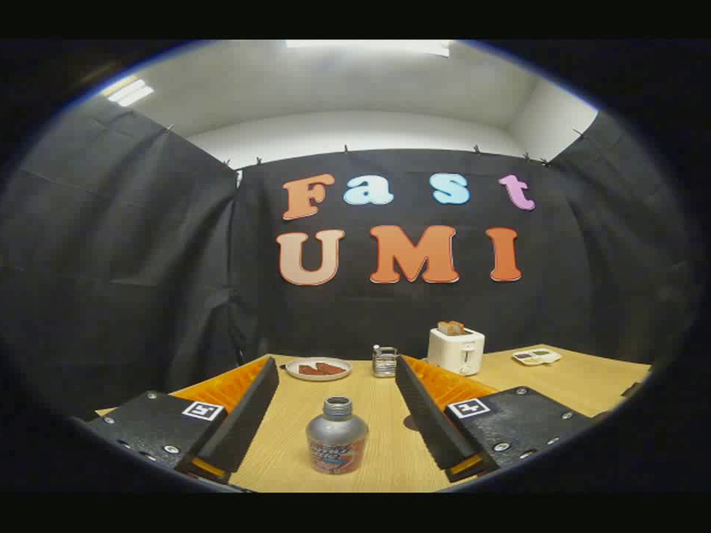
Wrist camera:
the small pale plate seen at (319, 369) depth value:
704 millimetres.
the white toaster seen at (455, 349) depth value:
556 millimetres.
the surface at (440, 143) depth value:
1220 millimetres.
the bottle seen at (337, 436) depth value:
196 millimetres.
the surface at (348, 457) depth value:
191 millimetres.
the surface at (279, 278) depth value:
1034 millimetres.
